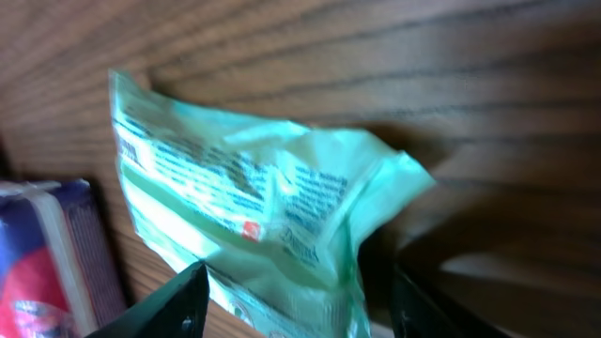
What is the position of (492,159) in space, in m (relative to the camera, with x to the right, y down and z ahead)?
(0.049, -0.002, 0.075)

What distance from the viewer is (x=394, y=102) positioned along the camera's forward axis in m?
0.08

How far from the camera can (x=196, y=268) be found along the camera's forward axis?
87 millimetres

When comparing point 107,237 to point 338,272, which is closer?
point 338,272

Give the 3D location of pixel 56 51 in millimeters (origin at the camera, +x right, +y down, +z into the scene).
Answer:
(-133, -64, 166)

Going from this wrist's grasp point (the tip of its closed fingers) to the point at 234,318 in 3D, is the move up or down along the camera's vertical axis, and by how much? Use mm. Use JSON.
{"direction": "down", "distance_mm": 39}

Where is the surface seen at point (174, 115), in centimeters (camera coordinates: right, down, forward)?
(-4.8, -2.0, 11.8)

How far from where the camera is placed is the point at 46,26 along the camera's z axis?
6.48 inches

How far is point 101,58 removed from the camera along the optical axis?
5.78 inches

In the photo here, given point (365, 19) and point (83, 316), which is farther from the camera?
point (83, 316)

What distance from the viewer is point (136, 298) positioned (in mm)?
197

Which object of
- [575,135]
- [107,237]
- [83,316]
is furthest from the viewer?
[107,237]

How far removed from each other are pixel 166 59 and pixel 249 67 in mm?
43

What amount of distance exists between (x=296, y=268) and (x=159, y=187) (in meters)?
0.06

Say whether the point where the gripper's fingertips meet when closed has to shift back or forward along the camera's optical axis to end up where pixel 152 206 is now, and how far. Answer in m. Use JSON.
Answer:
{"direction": "forward", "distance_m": 0.020}

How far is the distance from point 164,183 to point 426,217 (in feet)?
0.29

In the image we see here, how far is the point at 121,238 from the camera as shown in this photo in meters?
0.18

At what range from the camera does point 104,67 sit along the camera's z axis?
0.484 ft

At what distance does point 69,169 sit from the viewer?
0.641 ft

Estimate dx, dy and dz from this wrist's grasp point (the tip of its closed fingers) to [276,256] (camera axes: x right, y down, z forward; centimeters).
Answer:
(-0.6, -0.7, -0.1)

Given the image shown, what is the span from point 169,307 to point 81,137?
15.6 cm

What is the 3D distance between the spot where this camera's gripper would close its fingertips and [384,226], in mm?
32

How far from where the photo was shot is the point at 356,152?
8.2cm

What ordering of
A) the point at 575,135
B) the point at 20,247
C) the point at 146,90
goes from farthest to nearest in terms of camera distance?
the point at 20,247, the point at 146,90, the point at 575,135

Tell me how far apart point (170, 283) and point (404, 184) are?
6.5 centimetres

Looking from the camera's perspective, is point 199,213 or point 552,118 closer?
point 552,118
